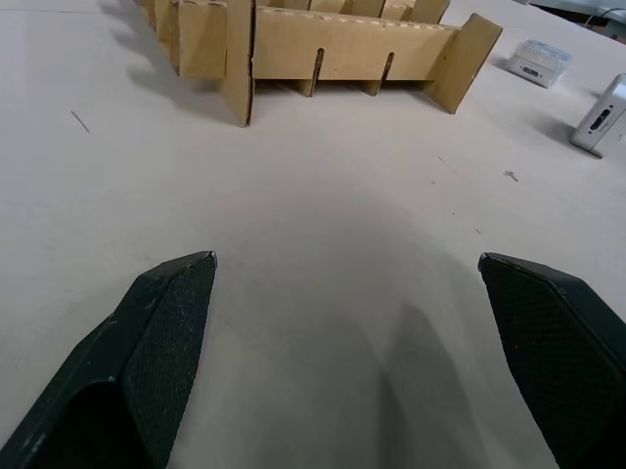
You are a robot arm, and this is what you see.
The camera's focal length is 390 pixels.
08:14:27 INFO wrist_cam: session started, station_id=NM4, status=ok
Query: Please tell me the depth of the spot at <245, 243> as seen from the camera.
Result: approximately 0.115 meters
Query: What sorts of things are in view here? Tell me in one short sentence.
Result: There is a slotted cardboard structure, some small whitish box-shaped objects and black gripper fingers over a pale surface.
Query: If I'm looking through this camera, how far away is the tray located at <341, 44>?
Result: approximately 0.191 meters
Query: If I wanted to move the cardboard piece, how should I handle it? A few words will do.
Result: Grip it gently, without crushing it.
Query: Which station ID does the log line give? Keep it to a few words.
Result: Station NM4
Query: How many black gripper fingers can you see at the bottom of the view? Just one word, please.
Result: Two
